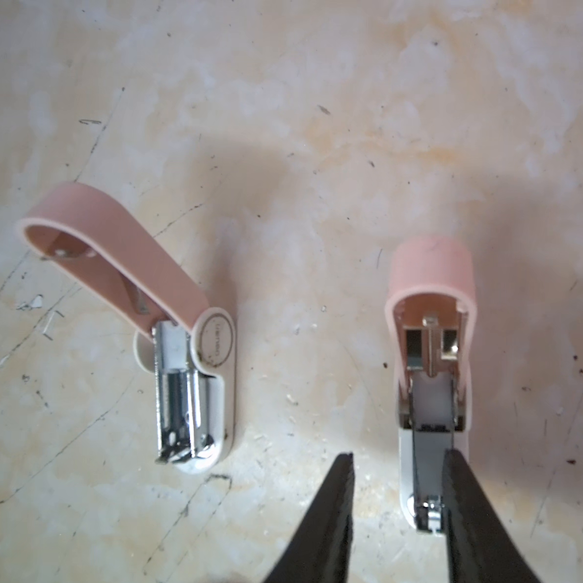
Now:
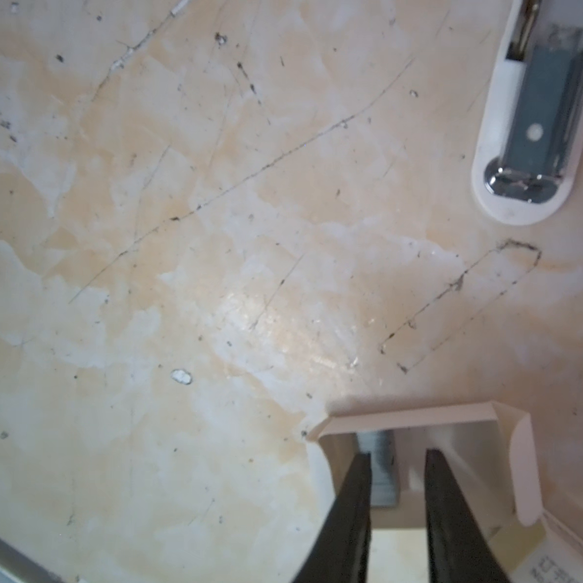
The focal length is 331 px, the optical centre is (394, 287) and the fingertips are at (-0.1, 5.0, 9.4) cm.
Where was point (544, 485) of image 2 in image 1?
out of view
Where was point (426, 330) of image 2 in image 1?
[171, 550]
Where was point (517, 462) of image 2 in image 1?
out of view
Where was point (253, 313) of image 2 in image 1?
[56, 563]
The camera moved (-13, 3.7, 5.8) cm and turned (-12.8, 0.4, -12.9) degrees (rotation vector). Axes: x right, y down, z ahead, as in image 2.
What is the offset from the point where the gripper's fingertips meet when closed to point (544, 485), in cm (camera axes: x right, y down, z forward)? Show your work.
Match in image 1: out of view, so can't triangulate
Depth by eye ≈ 10.7 cm
Right of the camera ≈ 4.9 cm
Down from the camera ≈ 6.0 cm
Offset = (right, down, depth) - fingertips = (4.9, 6.0, 10.7) - (-0.1, 5.0, 9.4) = (5.0, 1.0, 1.3) cm
Between the fingers? maybe
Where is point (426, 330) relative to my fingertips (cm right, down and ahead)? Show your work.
Match in image 1: (171, 550)
Lens distortion: small
Corrected for the turn = (171, 550) rotated by (12.8, -0.4, 12.9) degrees = (155, 400)
Disparity in x = 155 - 426 = -271 px
Pixels from centre = 155 - 394 = -239 px
Depth = (focal length × move right - pixels from centre × move ahead) / disparity = (331 × (-13) - (-239) × 5.8) / (-271) = (-4303 - (-1386.2)) / (-271) = -2916.8 / (-271) = 10.8 cm
Right of the camera = (x - centre x) × depth / focal length = (426 - 394) × 10.8 / 331 = 1.0 cm
Down from the camera = (y - centre y) × depth / focal length = (330 - 287) × 10.8 / 331 = 1.4 cm
Offset = (right, down, depth) - fingertips = (1.0, 1.4, 10.8) - (-0.1, 5.0, 9.4) = (1.1, -3.6, 1.4) cm
Between the fingers? no
